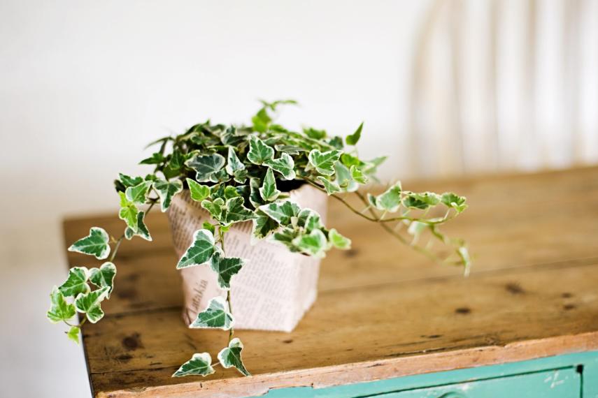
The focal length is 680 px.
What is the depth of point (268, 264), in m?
0.78
